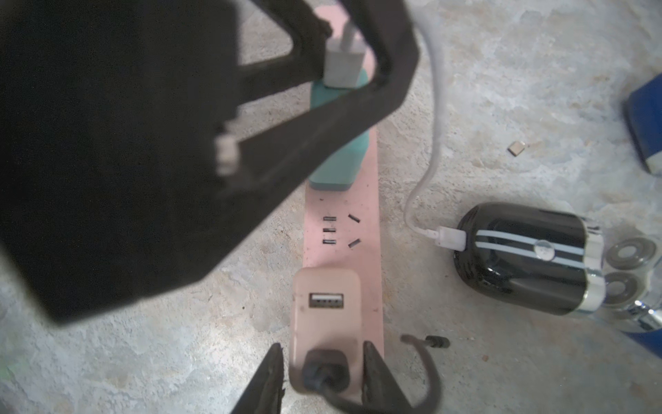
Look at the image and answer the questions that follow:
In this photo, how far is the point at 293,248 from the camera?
0.527ft

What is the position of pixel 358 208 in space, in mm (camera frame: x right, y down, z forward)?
(22, -6, 140)

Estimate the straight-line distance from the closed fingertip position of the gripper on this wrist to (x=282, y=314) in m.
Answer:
0.06

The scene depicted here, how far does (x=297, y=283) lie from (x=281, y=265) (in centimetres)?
7.1

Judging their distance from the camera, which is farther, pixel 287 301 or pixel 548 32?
pixel 548 32

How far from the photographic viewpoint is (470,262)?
13.6 centimetres

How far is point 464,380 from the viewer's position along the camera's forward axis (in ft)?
0.46

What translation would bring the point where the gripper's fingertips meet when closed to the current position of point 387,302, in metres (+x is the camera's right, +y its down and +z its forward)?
(0.043, 0.000, 0.056)

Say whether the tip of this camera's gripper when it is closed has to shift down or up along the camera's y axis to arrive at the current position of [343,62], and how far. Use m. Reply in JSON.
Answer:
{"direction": "up", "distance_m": 0.100}

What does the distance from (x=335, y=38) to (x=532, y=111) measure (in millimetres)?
192

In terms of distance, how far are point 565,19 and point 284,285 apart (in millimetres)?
309

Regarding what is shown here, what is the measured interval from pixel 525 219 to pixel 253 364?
178 millimetres

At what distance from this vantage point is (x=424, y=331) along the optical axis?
14.7cm

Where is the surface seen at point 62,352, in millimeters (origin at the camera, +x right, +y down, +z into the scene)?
(-168, 80, 150)

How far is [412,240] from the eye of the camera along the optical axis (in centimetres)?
16.0

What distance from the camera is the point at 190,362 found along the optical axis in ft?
0.48

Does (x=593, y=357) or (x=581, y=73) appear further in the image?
(x=581, y=73)

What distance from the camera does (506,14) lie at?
200 millimetres

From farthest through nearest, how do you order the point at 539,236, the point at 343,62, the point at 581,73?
1. the point at 581,73
2. the point at 539,236
3. the point at 343,62

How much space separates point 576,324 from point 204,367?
23.6 cm

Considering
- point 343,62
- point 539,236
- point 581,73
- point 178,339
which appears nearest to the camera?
point 343,62

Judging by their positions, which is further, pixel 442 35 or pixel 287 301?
pixel 442 35

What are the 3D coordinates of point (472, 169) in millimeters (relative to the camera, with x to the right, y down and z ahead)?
(111, -34, 170)

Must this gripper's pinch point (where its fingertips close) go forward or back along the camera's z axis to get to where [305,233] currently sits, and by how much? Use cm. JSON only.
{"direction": "forward", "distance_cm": 4.3}

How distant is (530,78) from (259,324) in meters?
0.27

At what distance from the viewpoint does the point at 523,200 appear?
165 millimetres

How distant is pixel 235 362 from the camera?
0.15 metres
